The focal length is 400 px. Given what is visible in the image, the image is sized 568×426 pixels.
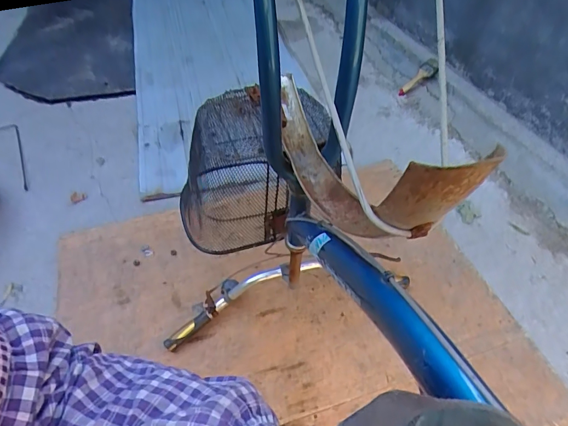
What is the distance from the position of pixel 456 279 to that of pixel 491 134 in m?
0.630

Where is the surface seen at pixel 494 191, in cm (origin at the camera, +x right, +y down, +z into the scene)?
(63.7, -6.4, 122.3)

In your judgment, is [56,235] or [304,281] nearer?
[304,281]

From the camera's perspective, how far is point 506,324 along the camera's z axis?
0.908 meters

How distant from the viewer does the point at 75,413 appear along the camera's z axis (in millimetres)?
251

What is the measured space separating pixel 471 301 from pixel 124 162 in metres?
1.042

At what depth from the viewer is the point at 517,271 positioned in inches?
40.28

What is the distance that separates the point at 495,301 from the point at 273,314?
52.6 centimetres

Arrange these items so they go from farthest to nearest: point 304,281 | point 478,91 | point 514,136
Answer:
point 478,91
point 514,136
point 304,281

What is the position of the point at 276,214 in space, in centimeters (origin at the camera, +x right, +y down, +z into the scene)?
(-1.5, 0.3, 76.6)

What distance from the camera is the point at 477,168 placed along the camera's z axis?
0.195 metres

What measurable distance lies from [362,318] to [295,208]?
39.6cm

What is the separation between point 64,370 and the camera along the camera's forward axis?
278mm

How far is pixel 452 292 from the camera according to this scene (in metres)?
0.974

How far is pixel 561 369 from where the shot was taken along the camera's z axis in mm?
860

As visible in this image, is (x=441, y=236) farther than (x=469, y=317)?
Yes

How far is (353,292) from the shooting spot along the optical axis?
1.436 ft

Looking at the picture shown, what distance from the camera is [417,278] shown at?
3.350 feet

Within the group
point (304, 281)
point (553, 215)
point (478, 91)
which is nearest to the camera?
point (304, 281)

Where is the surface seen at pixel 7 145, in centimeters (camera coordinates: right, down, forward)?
(-91.1, -22.1, 133.1)

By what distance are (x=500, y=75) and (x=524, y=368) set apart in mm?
995

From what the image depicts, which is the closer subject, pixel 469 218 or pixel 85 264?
pixel 85 264

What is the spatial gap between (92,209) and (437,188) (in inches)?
45.76
